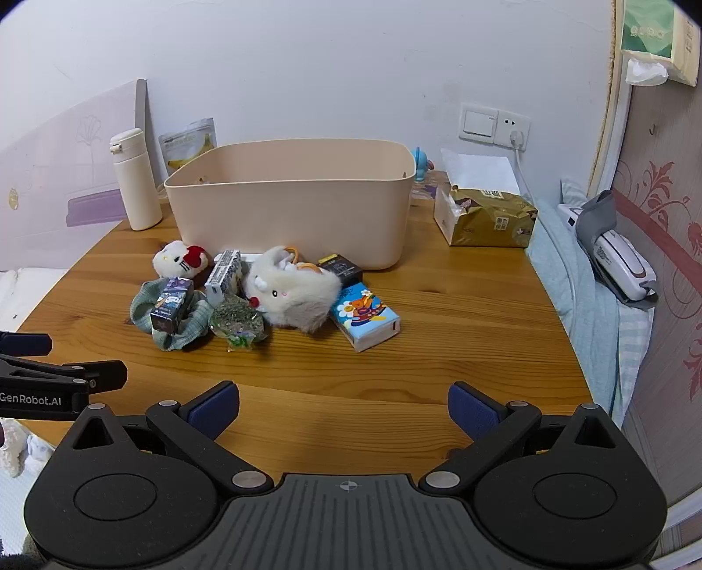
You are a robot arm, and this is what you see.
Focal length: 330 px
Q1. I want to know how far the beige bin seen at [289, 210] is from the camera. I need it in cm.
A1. 31.6

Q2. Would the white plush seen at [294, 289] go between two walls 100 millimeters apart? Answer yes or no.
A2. Yes

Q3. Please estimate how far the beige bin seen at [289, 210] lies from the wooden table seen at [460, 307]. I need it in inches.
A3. 8.2

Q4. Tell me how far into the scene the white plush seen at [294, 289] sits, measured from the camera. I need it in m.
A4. 0.281

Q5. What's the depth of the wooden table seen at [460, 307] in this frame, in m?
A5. 0.344

